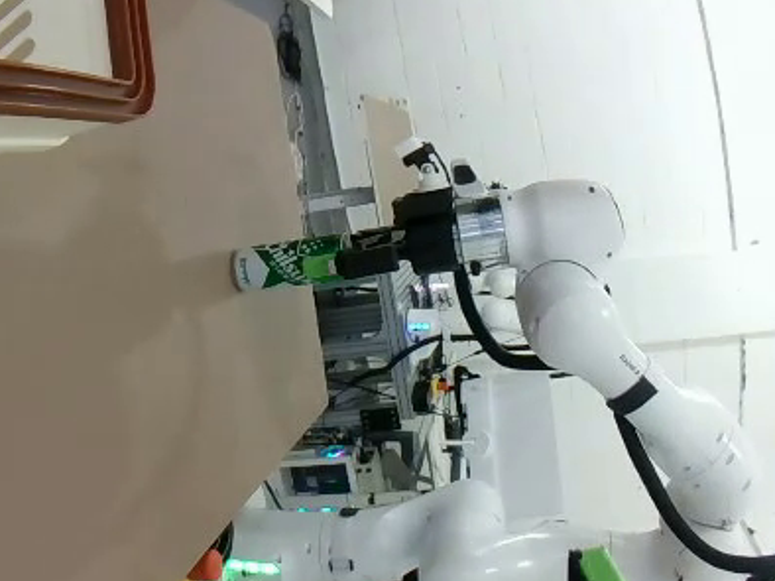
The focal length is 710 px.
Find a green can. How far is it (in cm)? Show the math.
Pixel: (296, 260)
Edge pixels: (232, 271), (336, 258)
Span in the image = sqrt((336 - 232)^2 + (271 - 258)^2) = 105 px
Real span ≈ 12.0 cm
Depth = focal length * real span / span in the image = 710 * 12.0 / 105 = 81.1 cm
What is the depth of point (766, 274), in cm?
386.3
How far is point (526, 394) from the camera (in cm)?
269.9
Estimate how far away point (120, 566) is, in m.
0.538
